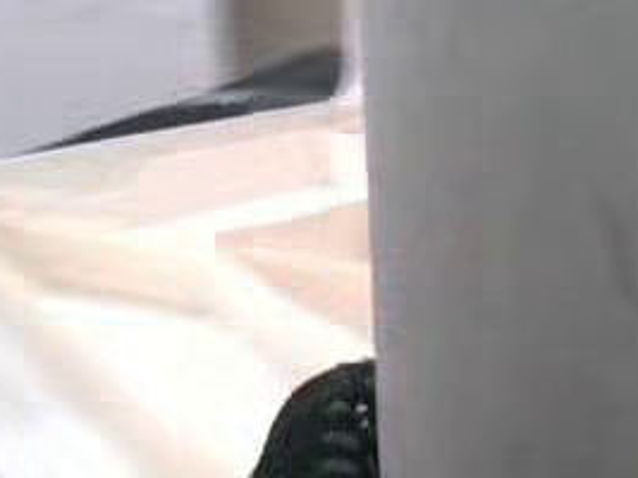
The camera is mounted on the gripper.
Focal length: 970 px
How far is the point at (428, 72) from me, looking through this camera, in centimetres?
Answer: 5.8
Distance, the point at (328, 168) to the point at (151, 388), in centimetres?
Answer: 17.3
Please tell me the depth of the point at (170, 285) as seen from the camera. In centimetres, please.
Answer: 32.6
